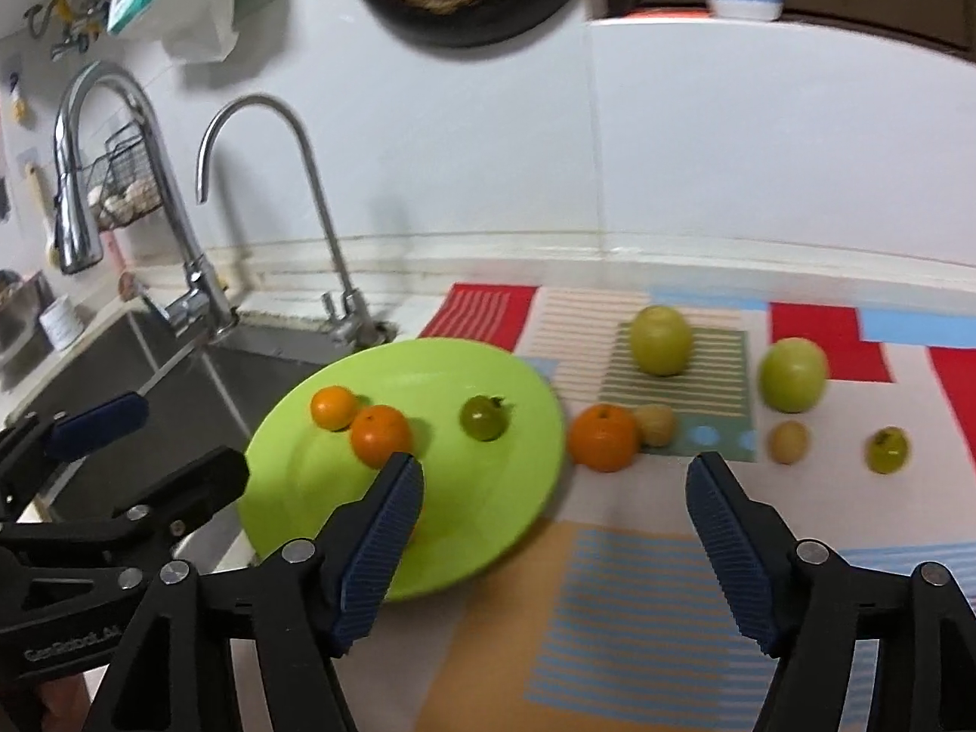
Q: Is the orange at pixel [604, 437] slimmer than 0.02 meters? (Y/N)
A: N
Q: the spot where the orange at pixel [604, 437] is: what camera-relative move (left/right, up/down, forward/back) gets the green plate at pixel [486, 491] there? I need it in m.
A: 0.066 meters to the right, then 0.033 meters up, then 0.001 meters back
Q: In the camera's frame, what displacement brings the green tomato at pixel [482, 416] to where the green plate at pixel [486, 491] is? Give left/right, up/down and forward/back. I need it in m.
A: 0.006 meters to the right, then 0.038 meters down, then 0.029 meters back
